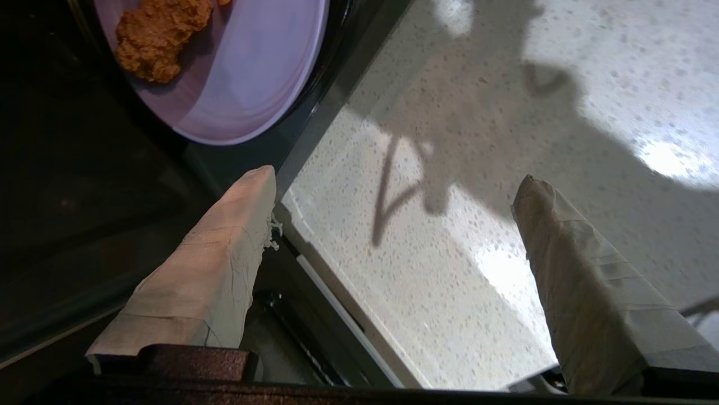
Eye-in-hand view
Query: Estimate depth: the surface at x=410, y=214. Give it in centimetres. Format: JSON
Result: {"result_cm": 26.8}
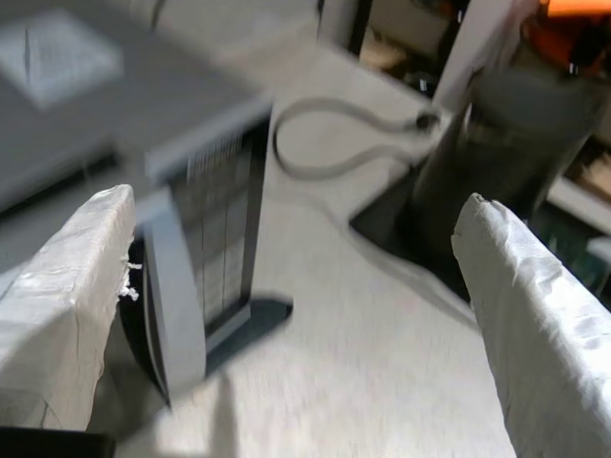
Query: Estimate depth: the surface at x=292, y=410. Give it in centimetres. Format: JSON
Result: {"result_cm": 44.8}
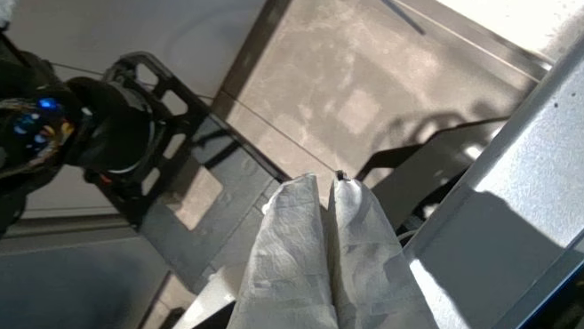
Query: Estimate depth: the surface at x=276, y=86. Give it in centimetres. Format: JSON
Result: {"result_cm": 137.2}
